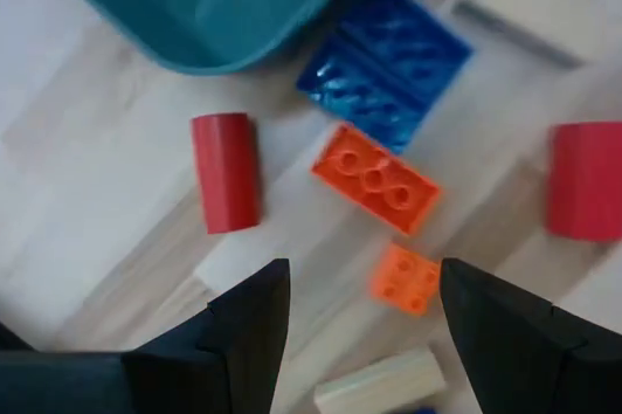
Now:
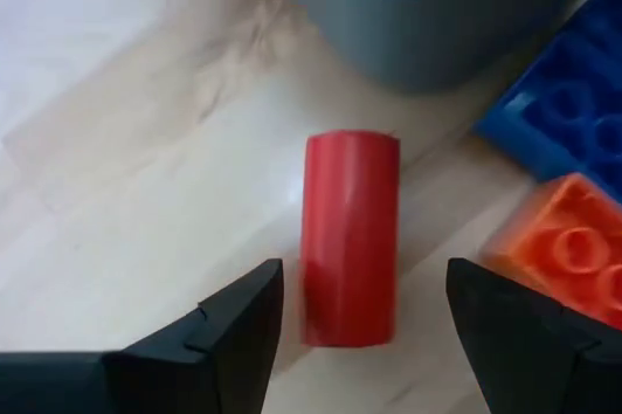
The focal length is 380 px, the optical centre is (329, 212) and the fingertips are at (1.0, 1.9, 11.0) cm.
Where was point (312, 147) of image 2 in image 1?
[193, 127]
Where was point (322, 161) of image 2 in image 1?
[200, 136]
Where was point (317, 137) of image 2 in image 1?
[195, 119]
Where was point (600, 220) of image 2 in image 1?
[358, 145]
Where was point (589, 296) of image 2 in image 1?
[356, 188]
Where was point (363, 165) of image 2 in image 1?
[224, 135]
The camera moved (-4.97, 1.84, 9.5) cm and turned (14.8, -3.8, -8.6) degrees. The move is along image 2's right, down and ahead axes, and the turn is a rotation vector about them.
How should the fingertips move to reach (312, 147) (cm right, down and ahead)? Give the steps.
Match in image 1: (193, 127)
Lens distortion: small
Corrected for the turn = (193, 127) rotated by (-14.8, 3.8, 8.6) degrees = (231, 210)
Parallax in x = 231 − 312 = -81 px
Pixels from centre = 231 − 329 = -98 px
Depth = (focal length × move right − pixels from centre × move ahead) / parallax = (380 × (-4.97) − (-98) × 9.5) / (-81) = (-1888.6 − (-931)) / (-81) = -957.6 / (-81) = 11.8 cm
Right of the camera = (x − centre x) × depth / focal length = (312 − 329) × 11.8 / 380 = -0.5 cm
Down from the camera = (y − centre y) × depth / focal length = (147 − 212) × 11.8 / 380 = -2.0 cm
Offset = (right, down, depth) − fingertips = (-0.5, -2.0, 11.8) − (1.0, 1.9, 11.0) = (-1.5, -3.9, 0.8) cm
Between the fingers? no
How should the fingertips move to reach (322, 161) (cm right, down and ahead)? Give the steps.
Match in image 1: (200, 136)
Lens distortion: small
Corrected for the turn = (200, 136) rotated by (-14.8, 3.8, 8.6) degrees = (235, 220)
Parallax in x = 235 − 322 = -87 px
Pixels from centre = 235 − 329 = -94 px
Depth = (focal length × move right − pixels from centre × move ahead) / parallax = (380 × (-4.97) − (-94) × 9.5) / (-87) = (-1888.6 − (-893)) / (-87) = -995.6 / (-87) = 11.4 cm
Right of the camera = (x − centre x) × depth / focal length = (322 − 329) × 11.4 / 380 = -0.2 cm
Down from the camera = (y − centre y) × depth / focal length = (161 − 212) × 11.4 / 380 = -1.5 cm
Offset = (right, down, depth) − fingertips = (-0.2, -1.5, 11.4) − (1.0, 1.9, 11.0) = (-1.2, -3.4, 0.4) cm
Between the fingers? no
